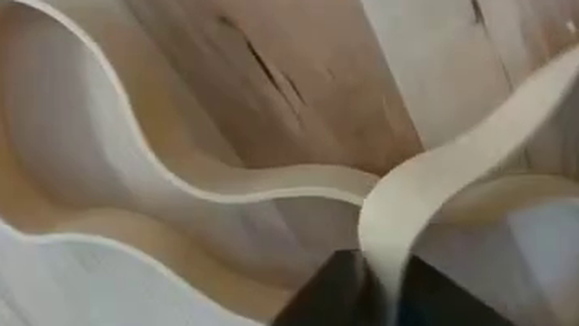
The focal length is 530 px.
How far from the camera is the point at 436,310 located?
75mm

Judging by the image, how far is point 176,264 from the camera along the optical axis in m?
0.115

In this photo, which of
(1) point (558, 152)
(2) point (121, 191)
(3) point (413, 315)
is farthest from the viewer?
(2) point (121, 191)

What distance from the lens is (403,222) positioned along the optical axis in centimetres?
8.7

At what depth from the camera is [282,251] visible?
120mm

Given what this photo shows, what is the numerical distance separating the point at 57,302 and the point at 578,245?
0.410 feet

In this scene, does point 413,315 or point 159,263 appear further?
point 159,263

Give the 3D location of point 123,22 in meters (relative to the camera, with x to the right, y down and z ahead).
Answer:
(-0.034, -0.029, 0.111)

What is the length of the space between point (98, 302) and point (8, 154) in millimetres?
42

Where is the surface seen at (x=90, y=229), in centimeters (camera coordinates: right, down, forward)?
(-4.4, 1.5, 12.0)

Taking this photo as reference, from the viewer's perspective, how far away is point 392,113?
10.7 cm

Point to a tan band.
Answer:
(291, 181)

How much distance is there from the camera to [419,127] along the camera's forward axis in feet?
0.349

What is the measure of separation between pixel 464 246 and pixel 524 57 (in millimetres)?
41

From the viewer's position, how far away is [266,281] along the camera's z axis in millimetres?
122

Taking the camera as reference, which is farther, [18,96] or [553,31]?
[18,96]

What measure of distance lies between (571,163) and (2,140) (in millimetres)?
121

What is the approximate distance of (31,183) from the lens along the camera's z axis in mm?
124
